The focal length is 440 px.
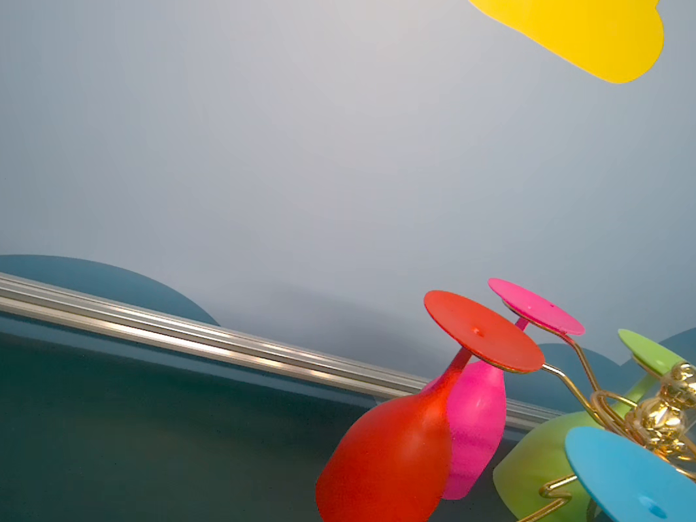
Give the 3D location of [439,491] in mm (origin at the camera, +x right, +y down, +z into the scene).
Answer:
(60, 145, 289)

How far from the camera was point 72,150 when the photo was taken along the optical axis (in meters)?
0.448

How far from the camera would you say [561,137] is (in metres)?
0.582

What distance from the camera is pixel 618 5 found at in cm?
53.4

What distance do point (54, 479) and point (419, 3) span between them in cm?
54.9

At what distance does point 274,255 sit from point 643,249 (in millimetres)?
513

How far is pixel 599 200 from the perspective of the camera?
0.634 metres

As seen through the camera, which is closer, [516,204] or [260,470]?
[260,470]

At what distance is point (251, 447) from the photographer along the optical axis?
492 mm

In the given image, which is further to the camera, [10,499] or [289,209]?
[289,209]

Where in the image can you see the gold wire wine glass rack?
[670,411]

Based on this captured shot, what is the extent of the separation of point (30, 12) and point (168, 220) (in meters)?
0.212

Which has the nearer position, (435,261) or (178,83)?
(178,83)

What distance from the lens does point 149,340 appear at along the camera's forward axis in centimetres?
50.1

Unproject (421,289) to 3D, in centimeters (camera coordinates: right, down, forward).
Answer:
(9.7, 4.2, 63.1)

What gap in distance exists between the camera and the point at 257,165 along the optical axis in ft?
1.657

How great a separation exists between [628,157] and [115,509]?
686 mm

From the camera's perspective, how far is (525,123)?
563 millimetres
